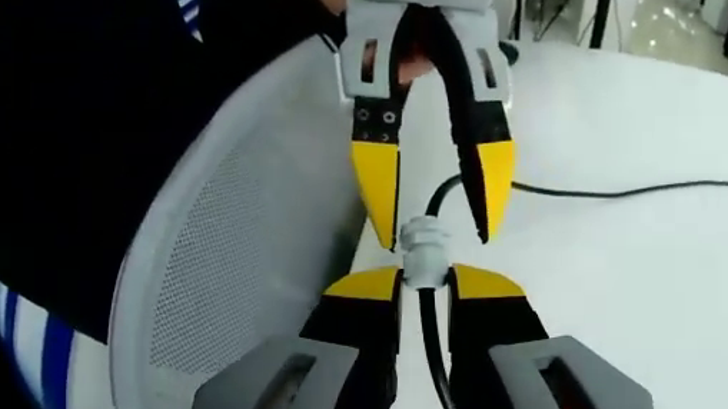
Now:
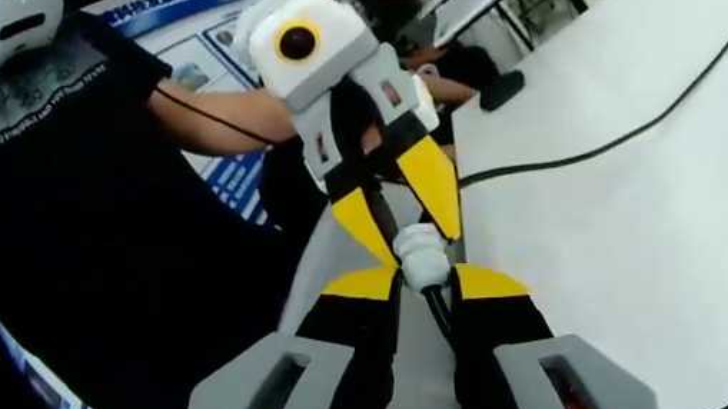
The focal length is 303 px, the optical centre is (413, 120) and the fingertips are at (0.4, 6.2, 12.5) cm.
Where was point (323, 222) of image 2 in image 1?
[261, 81]
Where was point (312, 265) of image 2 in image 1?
[231, 121]
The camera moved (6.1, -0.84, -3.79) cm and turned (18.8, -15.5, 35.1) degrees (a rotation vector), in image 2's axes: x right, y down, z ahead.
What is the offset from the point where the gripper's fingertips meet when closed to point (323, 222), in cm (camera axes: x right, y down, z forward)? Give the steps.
In image 1: (261, 81)
Lens distortion: too large to triangulate
Depth ≈ 33.8 cm
Right of the camera ≈ -10.7 cm
Down from the camera ≈ 12.2 cm
From the fingertips = (right, down, depth) − fingertips = (-10.7, 12.2, 33.8) − (0.4, 6.2, 12.5) = (-11.1, 6.0, 21.3) cm
Is that point where the fingertips would close? no
